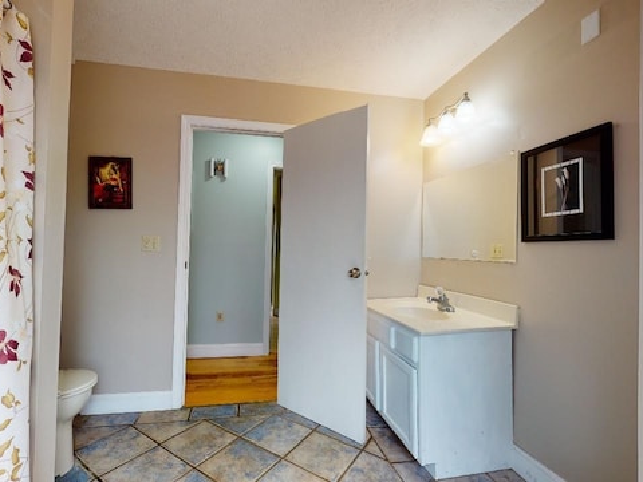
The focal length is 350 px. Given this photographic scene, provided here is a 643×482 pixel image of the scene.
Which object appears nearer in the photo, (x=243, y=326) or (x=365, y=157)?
(x=365, y=157)

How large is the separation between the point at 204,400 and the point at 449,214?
2125 mm

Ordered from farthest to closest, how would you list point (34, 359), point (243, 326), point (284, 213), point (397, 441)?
1. point (243, 326)
2. point (284, 213)
3. point (397, 441)
4. point (34, 359)

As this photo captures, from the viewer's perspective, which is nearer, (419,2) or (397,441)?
(419,2)

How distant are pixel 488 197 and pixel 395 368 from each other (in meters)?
1.11

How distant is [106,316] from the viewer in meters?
2.21

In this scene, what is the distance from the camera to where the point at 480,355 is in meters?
1.82

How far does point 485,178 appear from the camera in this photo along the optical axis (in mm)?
2082

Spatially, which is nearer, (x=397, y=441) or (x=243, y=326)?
(x=397, y=441)

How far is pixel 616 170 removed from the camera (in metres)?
1.40

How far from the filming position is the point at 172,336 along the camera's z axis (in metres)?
2.32

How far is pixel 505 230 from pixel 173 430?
87.0 inches

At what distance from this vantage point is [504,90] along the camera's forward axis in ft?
6.43

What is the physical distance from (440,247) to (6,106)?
2.35m

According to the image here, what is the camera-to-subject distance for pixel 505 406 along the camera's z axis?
1.85 meters

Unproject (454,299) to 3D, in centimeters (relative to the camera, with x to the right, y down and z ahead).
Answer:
(84, 37, 228)

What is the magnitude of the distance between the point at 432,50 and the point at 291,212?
1302 mm

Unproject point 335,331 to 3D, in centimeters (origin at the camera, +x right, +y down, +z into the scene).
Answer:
(8, 54, 210)

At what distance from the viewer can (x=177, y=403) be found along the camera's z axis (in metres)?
2.29

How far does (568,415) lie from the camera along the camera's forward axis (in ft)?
5.21

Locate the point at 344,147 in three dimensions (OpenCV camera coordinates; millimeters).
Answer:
(134, -556, 2100)

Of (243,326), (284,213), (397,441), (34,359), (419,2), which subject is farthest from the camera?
(243,326)

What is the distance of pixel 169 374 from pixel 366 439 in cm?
134
